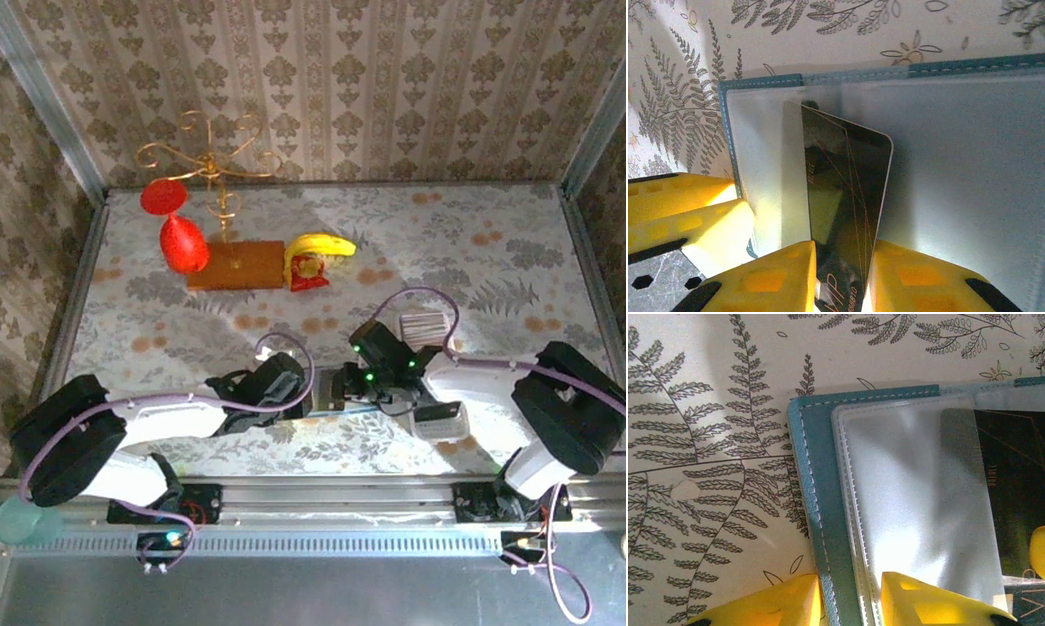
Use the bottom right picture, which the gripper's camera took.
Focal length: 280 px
Query: Is the teal card holder at (817,492) on the gripper's line, within 0.014 metres?
Result: nope
Query: I'd like the distance from the camera to the teal card holder at (817,492).
Result: 0.091 metres
